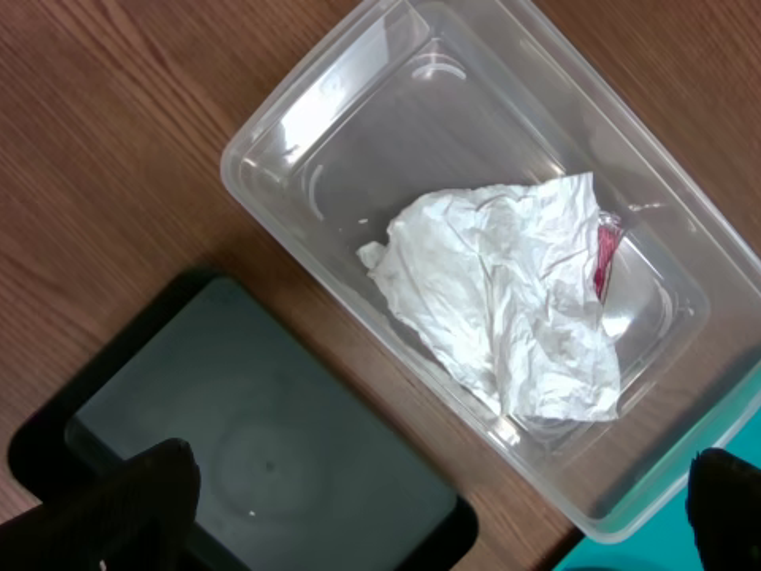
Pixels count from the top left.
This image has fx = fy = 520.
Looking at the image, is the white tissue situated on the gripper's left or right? right
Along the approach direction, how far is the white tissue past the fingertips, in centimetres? approximately 24cm
